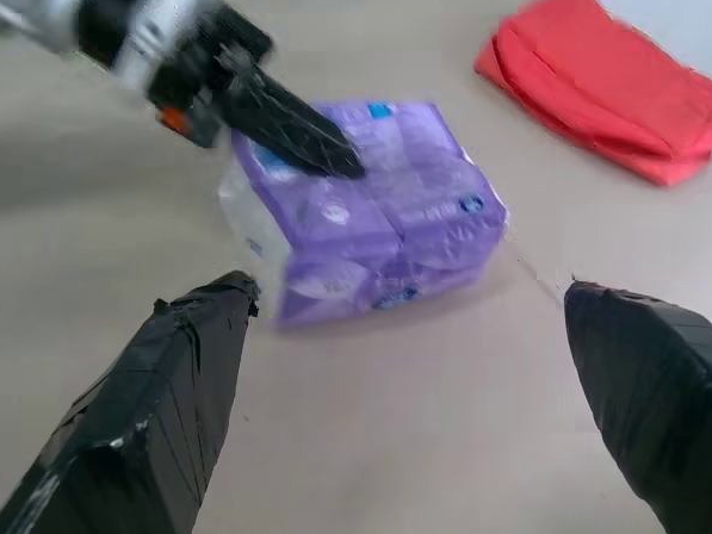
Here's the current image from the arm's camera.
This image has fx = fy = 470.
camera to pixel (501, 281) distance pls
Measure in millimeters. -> I'd estimate 303 mm.
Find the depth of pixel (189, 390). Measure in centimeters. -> Its depth is about 6.8 cm.
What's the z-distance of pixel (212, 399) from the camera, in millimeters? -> 79 mm.
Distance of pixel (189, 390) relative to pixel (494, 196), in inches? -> I'd say 8.5 in.
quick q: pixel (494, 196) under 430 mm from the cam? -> Yes
